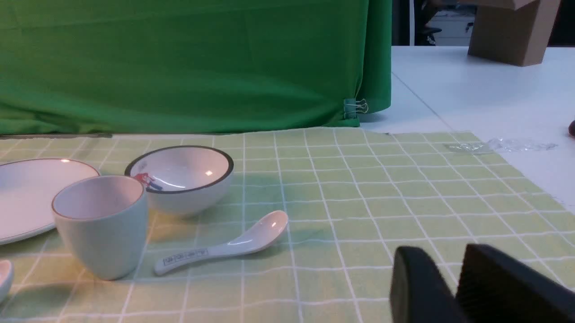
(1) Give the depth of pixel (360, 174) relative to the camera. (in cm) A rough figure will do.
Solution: 51
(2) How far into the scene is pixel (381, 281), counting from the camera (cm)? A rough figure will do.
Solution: 34
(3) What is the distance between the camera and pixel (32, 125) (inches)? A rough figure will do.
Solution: 26
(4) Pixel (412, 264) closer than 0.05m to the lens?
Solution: No.
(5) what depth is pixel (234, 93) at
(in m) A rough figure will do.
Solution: 0.65
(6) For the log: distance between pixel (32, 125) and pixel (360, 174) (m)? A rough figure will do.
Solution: 0.52
